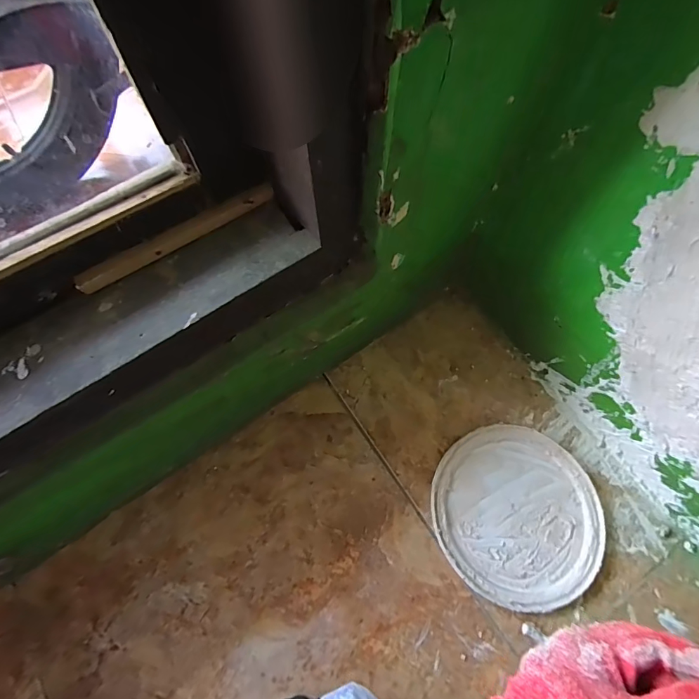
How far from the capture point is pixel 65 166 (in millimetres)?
685

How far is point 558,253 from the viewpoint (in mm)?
419

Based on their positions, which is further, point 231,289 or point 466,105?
point 231,289

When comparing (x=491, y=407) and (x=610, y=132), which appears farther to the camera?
(x=491, y=407)

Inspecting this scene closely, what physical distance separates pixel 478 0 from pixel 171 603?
22.38 inches

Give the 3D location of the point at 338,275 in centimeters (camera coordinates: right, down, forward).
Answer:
(-1.3, -7.2, 39.6)

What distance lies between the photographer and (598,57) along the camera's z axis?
0.921ft

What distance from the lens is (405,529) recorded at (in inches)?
19.14

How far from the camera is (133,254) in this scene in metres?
0.322

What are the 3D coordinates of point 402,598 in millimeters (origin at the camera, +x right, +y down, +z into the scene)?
(53, 255, 465)

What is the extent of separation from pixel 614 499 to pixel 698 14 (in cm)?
45.5

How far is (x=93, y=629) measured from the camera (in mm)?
449

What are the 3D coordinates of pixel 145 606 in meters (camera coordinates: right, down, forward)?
(-0.216, 0.266, 0.457)

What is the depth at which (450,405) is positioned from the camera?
1.739ft

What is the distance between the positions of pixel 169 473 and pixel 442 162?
0.446m

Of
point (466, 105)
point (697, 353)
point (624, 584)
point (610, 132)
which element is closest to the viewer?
point (466, 105)

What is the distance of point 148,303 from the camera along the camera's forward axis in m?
0.321

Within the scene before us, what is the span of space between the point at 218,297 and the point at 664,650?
0.362 metres

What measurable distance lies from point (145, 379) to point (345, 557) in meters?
0.290

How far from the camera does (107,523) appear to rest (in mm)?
486

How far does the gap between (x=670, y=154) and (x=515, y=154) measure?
0.128 meters

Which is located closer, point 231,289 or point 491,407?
point 231,289

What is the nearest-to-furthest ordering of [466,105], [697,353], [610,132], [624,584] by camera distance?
[466,105]
[610,132]
[697,353]
[624,584]
